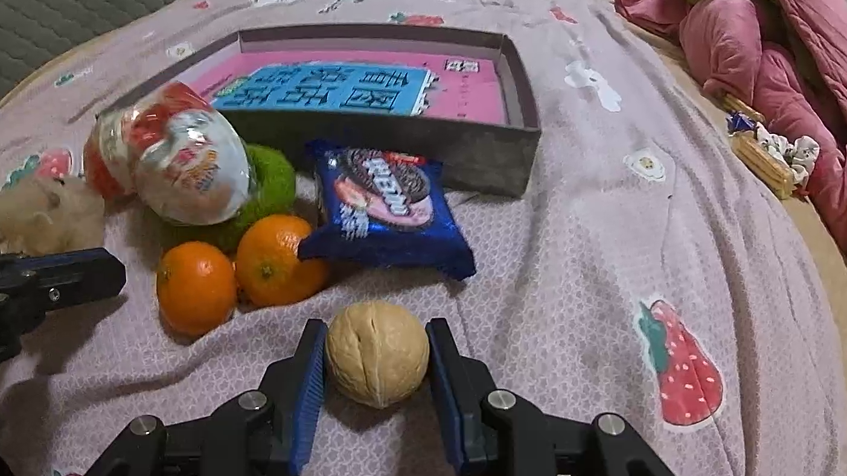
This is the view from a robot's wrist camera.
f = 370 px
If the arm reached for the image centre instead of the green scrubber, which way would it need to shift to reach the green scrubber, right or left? Left
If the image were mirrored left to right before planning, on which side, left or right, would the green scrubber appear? Right
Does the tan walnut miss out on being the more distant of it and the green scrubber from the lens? Yes
